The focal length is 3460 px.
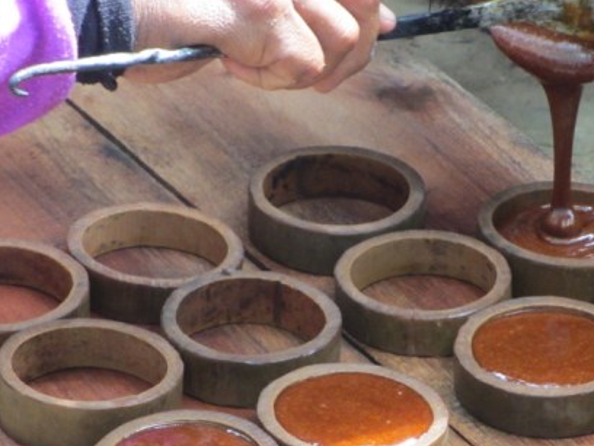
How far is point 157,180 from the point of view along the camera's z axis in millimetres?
4688

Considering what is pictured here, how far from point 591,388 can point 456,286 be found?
0.56 m

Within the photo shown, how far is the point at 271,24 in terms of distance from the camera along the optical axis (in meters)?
3.67

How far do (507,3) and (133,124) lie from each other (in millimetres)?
1011

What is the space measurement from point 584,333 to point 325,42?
0.54 metres

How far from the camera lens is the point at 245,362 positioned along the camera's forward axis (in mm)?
3905

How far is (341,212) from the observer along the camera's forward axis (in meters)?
4.60

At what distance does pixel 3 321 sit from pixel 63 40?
707 mm

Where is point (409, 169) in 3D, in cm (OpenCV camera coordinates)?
(15, -7, 457)

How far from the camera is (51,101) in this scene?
3612 mm

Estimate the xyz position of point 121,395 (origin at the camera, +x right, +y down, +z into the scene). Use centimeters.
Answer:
(-20, 20, 398)

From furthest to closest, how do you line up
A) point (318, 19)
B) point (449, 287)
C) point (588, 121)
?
point (588, 121) → point (449, 287) → point (318, 19)

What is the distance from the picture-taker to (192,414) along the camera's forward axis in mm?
3765

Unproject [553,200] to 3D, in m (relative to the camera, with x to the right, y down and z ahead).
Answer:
(0.33, -0.03, 4.45)

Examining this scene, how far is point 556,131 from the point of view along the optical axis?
171 inches

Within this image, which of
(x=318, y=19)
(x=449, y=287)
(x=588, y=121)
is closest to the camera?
(x=318, y=19)

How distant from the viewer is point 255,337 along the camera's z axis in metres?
4.20

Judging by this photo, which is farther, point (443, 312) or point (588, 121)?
point (588, 121)

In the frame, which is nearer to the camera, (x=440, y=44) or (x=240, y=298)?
(x=240, y=298)

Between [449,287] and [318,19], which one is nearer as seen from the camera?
[318,19]

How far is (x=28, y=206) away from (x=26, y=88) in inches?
38.6

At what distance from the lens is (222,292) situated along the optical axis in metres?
4.17

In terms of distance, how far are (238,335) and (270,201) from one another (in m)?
0.38
